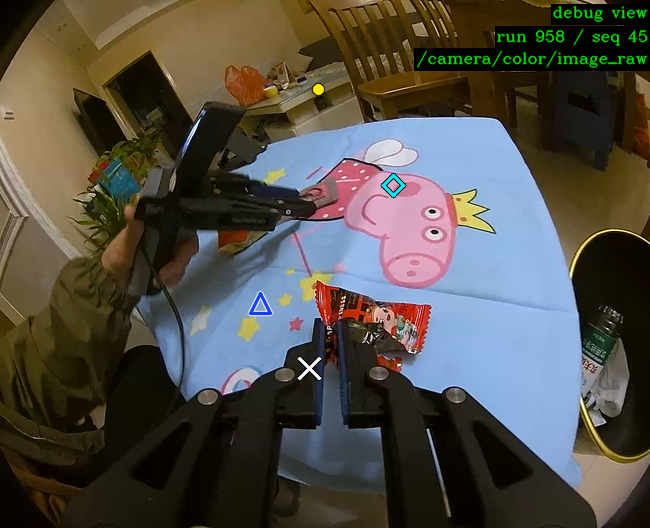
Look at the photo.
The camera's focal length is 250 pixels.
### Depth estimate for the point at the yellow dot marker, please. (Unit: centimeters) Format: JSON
{"result_cm": 119.5}

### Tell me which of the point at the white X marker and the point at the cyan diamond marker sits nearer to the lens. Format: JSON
{"result": "point at the white X marker"}

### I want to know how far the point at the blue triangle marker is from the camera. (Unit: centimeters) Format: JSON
{"result_cm": 20.8}

